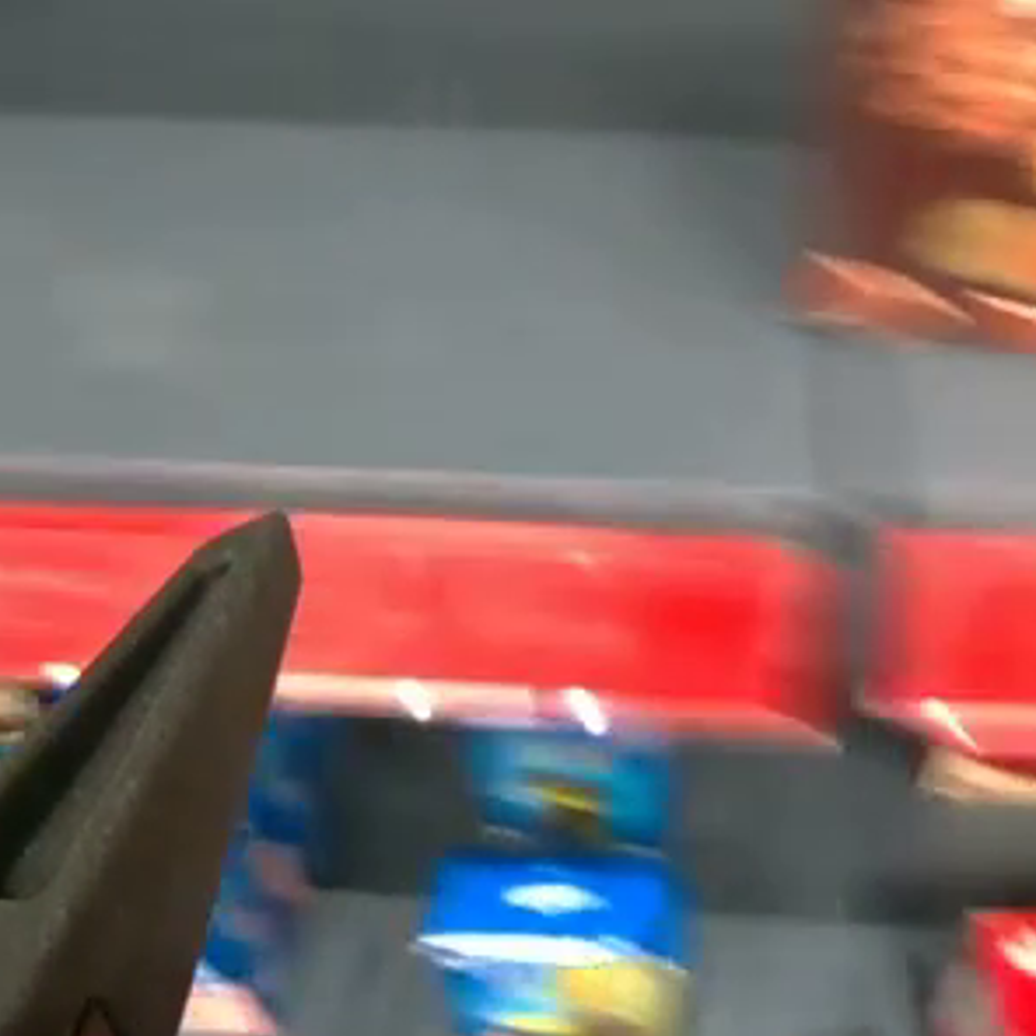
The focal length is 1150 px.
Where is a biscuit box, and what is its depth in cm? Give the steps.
Location: (554, 929)
Edge pixels: (417, 943), (683, 963)
Size in pixels = sqrt((683 - 417)^2 + (963 - 943)^2) = 267 px
True size: about 10.0 cm
Depth = focal length * true size / size in pixels = 1150 * 10.0 / 267 = 43.1 cm
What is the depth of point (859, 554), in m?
0.223
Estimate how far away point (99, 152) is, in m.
0.303
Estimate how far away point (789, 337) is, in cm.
25.4
